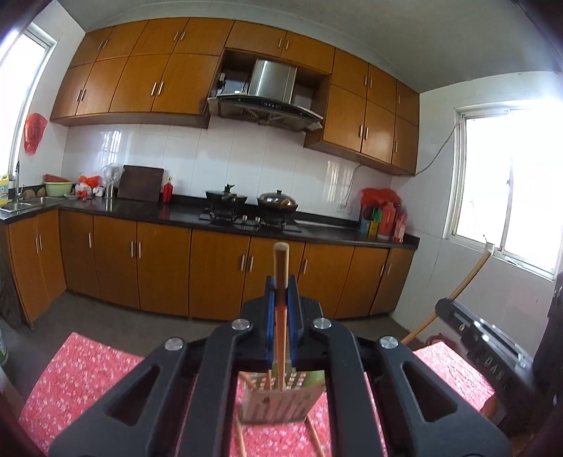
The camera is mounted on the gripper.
### Give me the difference in range between the pale perforated utensil holder at [282, 404] and the wooden chopstick at [280, 267], the first being farther. Give it in metres. Just the number.
0.18

### At what distance from the camera does the stove at [246, 218] appear, in metres? Just the number.
1.55

### What's the depth to the point at [263, 133], in metres? Just the number.
1.83

### Estimate the distance from the camera to the point at [118, 186]. Give it in metres. Just the number.
1.51

### Which lies at the greater depth: the point at [340, 265] or the point at [123, 217]?
point at [340, 265]

### Give me the depth of the point at [200, 91]. Give it in metres. Just the number.
1.27

### I want to know how far the point at [216, 297] is from the camera. Give it in metres. Just the number.
1.44

